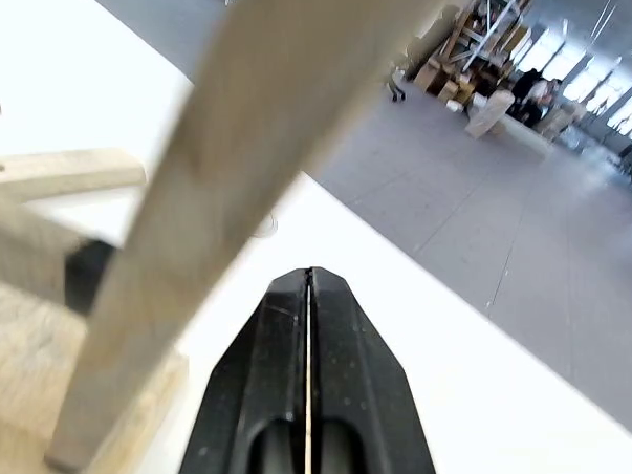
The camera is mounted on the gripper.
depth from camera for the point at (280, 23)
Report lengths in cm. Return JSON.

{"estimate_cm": 4.7}

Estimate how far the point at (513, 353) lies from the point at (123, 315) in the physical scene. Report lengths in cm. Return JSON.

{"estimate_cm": 39.1}

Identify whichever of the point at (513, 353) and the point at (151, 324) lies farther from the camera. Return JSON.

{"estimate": "point at (513, 353)"}

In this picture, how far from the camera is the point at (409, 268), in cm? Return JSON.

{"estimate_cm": 37.4}

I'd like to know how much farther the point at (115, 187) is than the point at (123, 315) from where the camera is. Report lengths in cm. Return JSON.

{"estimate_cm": 20.9}

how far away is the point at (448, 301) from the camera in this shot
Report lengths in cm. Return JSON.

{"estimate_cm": 35.9}

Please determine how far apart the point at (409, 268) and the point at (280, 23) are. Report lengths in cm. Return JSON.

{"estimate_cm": 35.3}

